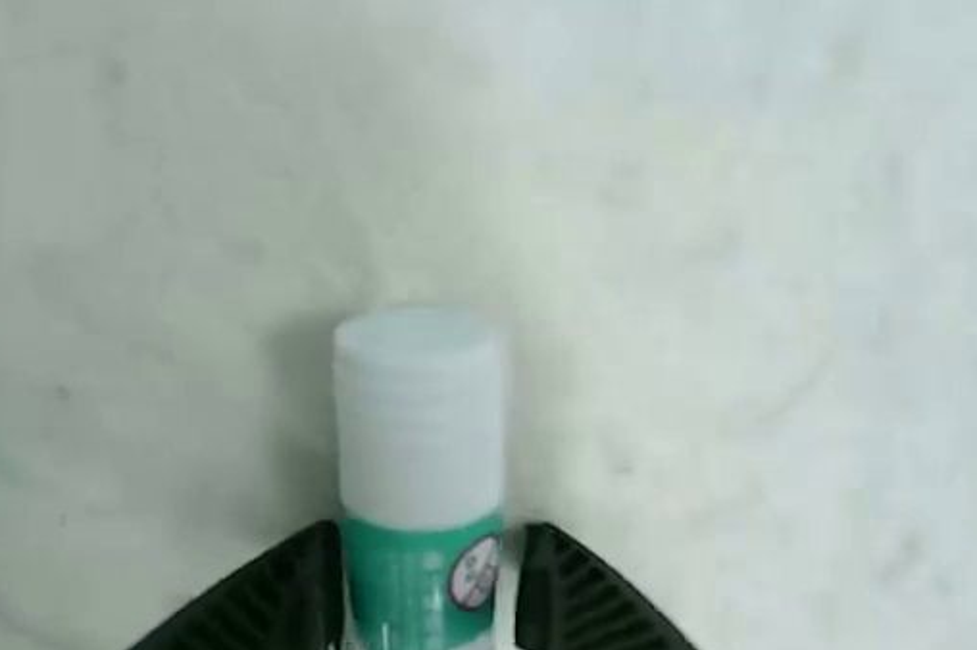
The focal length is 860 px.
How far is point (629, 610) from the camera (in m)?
0.110
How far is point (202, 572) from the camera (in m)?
0.145
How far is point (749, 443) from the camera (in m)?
0.132
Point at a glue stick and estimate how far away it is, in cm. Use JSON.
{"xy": [418, 370], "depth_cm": 11.1}
